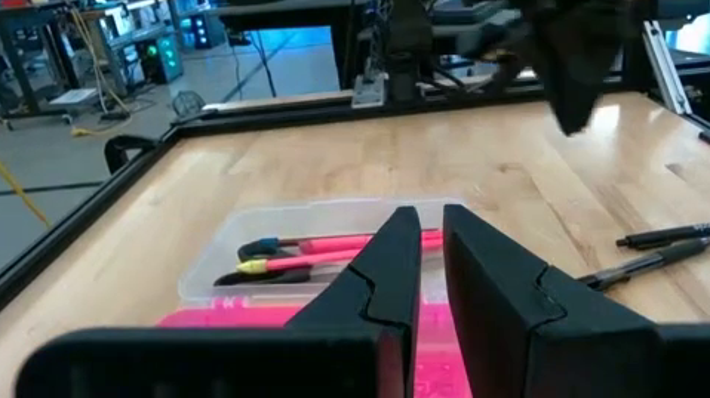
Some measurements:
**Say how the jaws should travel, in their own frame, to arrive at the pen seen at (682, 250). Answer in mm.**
223 millimetres right, 154 millimetres down and 222 millimetres forward.

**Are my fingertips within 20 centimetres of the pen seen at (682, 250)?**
No.

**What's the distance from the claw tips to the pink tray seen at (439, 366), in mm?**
226 millimetres.

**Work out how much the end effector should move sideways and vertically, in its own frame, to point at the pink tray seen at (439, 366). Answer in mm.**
25 millimetres right and 180 millimetres down.

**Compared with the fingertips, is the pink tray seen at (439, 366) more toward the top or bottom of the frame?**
Bottom.

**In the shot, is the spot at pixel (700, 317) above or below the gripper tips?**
Below.

